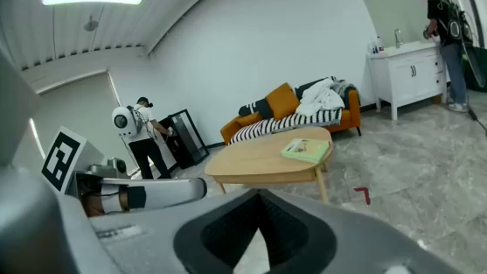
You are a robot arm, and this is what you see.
max dimension of the book (millimeters) ... 260
the sofa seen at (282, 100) or the book in front ... book
direct distance the book seen at (307, 151)–the table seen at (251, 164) (millimeters) ... 359
